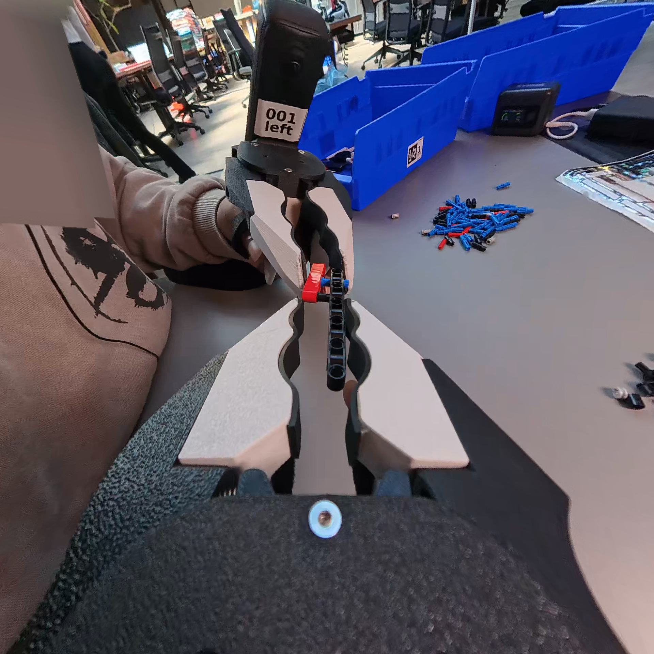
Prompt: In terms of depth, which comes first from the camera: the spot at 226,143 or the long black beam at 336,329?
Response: The long black beam at 336,329 is nearer.

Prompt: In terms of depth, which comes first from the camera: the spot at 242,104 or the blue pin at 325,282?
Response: The blue pin at 325,282 is nearer.

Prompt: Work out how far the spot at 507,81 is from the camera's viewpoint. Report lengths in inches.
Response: Roughly 17.4 inches.

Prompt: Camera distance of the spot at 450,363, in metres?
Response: Maybe 0.221 metres.

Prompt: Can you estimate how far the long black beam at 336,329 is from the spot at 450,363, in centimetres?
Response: My estimate is 13.5 centimetres.

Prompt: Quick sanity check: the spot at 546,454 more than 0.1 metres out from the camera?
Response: Yes.

